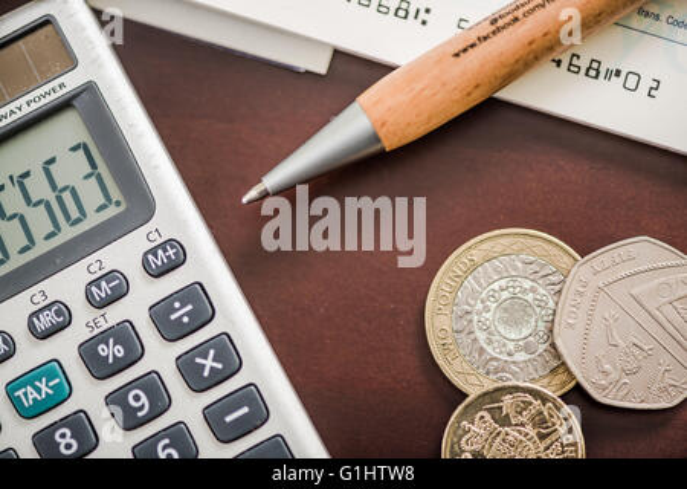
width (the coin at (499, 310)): 29 millimeters.
